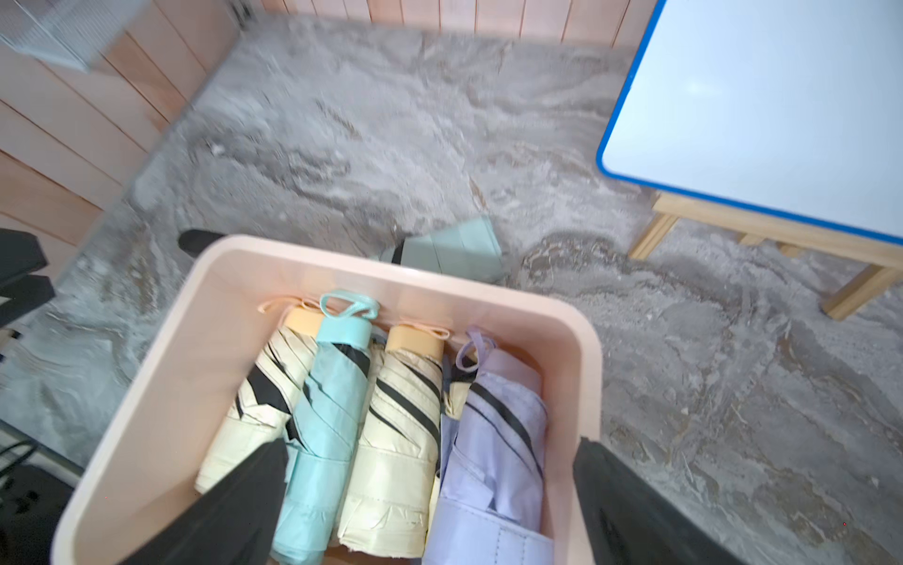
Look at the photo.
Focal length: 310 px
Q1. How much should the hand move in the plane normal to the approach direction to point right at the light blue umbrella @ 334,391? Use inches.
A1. Left by 3.1 in / down by 3.7 in.

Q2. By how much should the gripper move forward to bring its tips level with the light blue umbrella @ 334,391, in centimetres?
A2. 11.9 cm.

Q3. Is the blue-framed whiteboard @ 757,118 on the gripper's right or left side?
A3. Right.

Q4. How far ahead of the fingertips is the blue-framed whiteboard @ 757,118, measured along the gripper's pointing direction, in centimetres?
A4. 21.1 cm.

